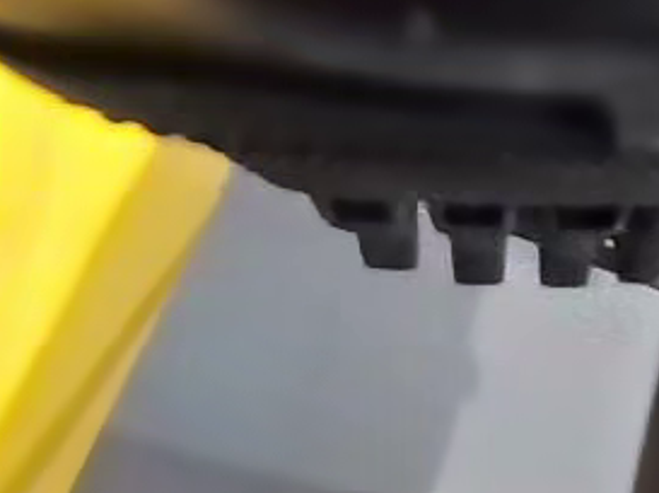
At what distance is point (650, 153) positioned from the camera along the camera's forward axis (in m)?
0.055

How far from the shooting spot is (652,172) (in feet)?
0.193

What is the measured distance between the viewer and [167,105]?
6.5 cm

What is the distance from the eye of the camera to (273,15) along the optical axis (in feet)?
0.170

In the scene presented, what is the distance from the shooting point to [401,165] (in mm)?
67

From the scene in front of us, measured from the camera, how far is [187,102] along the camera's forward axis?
6.4 cm

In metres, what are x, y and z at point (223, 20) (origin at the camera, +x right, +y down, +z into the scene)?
(-0.006, -0.014, 0.053)

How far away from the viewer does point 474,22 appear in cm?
4.8

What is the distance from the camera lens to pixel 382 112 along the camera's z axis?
0.057 metres

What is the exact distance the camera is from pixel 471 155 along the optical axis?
6.1 cm
